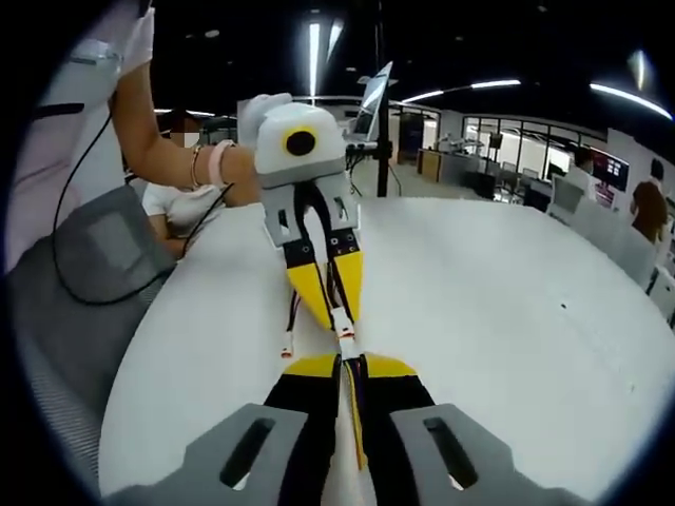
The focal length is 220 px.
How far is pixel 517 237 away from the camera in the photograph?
41.4 cm

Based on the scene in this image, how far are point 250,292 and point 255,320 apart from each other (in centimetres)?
5.0

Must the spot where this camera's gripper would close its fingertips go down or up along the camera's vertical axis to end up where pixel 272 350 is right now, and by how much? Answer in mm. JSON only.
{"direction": "down", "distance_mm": 31}

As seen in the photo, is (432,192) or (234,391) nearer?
(234,391)

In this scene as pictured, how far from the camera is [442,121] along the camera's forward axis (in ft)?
17.204

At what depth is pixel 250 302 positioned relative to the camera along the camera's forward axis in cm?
23.8

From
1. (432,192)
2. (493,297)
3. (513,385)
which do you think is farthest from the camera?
(432,192)

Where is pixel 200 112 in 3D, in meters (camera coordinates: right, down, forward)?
(-4.157, -4.152, 4.355)

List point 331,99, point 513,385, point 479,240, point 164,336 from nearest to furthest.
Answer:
1. point 513,385
2. point 164,336
3. point 479,240
4. point 331,99

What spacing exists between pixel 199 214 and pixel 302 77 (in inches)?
216.44

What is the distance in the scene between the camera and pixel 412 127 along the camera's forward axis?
204.19 inches

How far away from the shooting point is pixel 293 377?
81mm

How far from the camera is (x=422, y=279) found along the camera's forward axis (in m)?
0.281

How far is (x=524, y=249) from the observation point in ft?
1.199

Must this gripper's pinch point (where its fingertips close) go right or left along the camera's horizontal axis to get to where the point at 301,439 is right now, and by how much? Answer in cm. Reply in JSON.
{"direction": "left", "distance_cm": 2.4}

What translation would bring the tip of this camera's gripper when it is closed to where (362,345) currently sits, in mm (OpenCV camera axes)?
(4, 26, 66)

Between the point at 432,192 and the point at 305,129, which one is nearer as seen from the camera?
the point at 305,129

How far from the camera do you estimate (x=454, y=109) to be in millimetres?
5024

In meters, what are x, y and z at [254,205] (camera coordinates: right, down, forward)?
(-0.246, -0.140, 0.556)

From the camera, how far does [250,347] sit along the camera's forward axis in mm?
184

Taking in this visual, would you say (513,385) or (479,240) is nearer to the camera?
(513,385)

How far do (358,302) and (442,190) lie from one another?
4.577 m

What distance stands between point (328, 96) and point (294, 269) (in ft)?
22.664

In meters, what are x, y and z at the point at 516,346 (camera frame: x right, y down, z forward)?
(0.183, 0.097, 0.172)

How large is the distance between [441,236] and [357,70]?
18.088ft

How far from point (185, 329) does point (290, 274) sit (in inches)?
6.28

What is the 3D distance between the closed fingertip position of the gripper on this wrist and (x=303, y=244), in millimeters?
86
